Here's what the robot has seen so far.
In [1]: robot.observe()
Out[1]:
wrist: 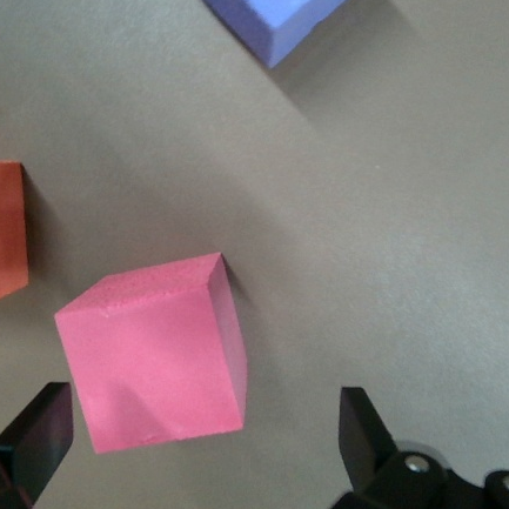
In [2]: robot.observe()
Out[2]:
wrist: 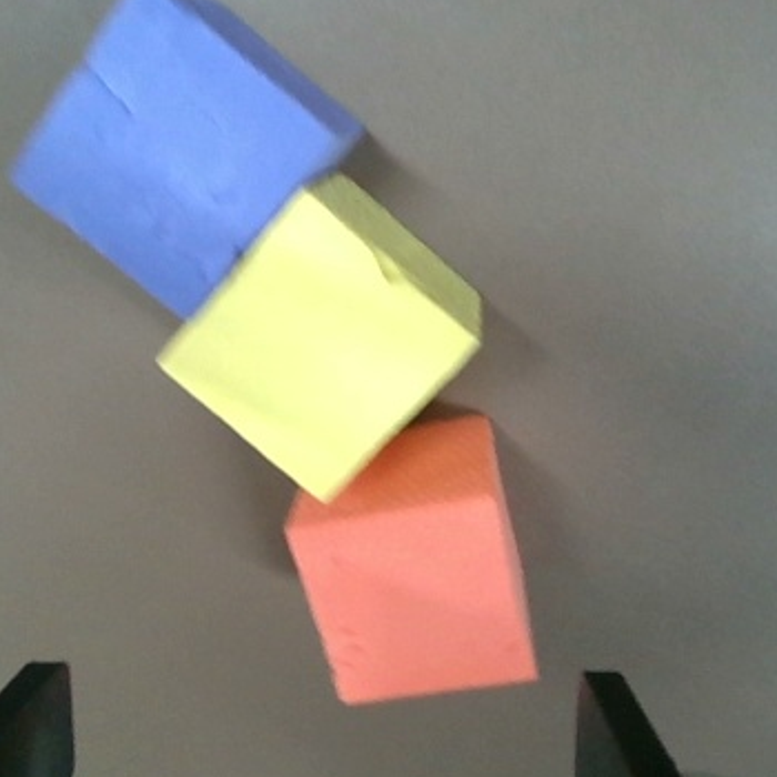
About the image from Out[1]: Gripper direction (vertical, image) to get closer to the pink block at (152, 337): up.
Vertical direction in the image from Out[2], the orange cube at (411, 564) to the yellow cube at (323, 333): up.
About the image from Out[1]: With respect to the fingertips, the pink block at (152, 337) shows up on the left side of the frame.
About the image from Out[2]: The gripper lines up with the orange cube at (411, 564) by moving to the right.
